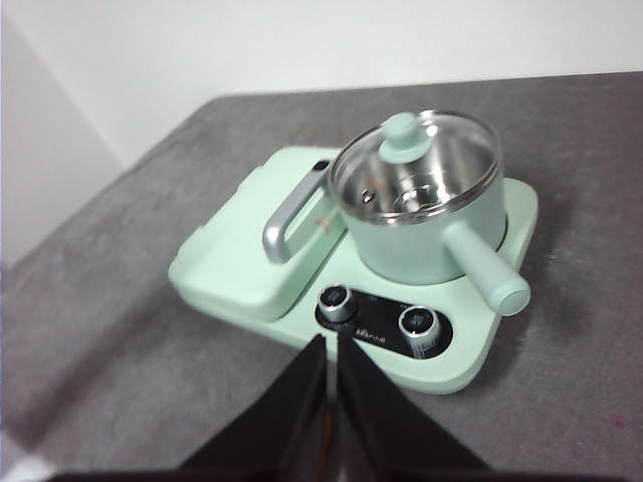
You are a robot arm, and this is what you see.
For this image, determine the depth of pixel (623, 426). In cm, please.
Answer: 34.2 cm
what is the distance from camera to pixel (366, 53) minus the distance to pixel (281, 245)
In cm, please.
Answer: 39.6 cm
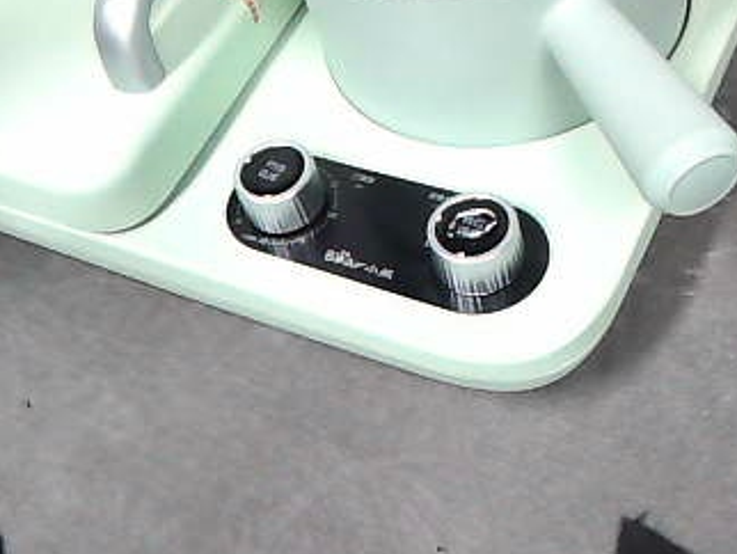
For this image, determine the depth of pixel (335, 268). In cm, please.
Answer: 40.0 cm
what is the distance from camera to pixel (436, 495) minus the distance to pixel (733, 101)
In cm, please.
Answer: -7.8 cm
